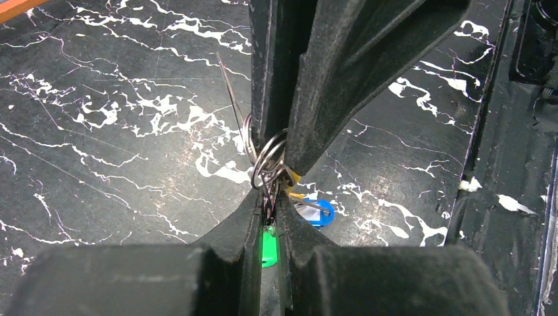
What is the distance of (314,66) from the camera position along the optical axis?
0.077m

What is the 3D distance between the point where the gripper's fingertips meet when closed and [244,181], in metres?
0.099

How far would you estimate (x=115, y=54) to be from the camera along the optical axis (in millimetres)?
299

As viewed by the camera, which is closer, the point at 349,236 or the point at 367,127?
the point at 349,236

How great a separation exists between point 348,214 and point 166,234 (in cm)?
15.0

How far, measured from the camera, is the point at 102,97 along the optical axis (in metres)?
0.279

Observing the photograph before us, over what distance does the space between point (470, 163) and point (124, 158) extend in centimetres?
30.9

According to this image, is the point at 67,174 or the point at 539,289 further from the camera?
the point at 67,174

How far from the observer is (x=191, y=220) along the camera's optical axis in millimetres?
234

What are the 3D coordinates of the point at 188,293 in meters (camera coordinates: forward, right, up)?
(0.030, -0.009, -0.014)

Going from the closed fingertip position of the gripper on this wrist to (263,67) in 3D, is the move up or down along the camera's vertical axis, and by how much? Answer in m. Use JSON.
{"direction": "up", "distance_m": 0.046}

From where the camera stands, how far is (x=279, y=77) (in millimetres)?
88

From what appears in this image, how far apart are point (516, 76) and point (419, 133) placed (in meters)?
0.125

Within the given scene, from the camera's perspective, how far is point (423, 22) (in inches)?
3.50

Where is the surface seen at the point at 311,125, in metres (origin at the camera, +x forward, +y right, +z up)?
(0.087, 0.011, 0.011)

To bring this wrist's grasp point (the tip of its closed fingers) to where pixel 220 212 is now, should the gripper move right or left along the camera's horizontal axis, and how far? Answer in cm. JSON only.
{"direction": "left", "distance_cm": 4.2}

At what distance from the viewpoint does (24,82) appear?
288 mm

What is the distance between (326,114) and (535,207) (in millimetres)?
257

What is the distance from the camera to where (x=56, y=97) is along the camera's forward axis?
28.0 cm

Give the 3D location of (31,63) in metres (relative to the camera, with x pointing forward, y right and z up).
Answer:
(0.296, -0.256, 0.103)

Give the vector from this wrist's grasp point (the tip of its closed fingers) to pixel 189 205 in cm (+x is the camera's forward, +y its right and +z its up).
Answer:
(8.9, -6.9, -1.9)

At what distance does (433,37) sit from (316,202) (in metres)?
0.164

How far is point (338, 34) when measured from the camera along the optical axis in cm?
6.9

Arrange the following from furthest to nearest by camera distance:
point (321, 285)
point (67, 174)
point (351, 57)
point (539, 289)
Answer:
point (67, 174)
point (539, 289)
point (351, 57)
point (321, 285)

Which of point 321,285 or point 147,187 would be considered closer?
point 321,285

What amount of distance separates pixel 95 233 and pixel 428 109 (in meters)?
0.315

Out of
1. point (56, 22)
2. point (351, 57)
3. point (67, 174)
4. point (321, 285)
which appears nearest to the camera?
point (321, 285)
